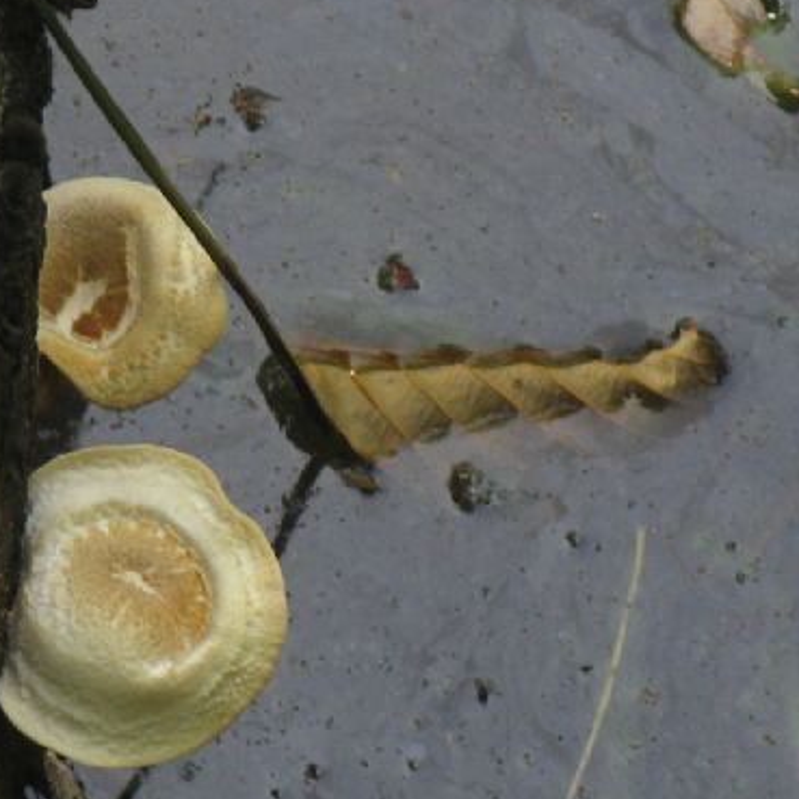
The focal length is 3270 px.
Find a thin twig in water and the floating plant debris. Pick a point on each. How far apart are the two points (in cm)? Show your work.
Thin twig in water: at (609, 672), depth ≈ 60.4 cm
Floating plant debris: at (492, 386), depth ≈ 61.7 cm
Gap across the image ≈ 5.8 cm
Depth gap = 61.7 − 60.4 = 1.3 cm
Distance = √(gap across the image² + depth gap²) = √(5.8² + 1.3²) = 5.9 cm
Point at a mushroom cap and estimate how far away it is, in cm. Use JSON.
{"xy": [139, 609], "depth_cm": 54.1}
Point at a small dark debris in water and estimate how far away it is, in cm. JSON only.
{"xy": [724, 5], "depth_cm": 63.9}
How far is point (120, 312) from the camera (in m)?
0.580
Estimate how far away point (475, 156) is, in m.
0.635
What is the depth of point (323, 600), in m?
0.608
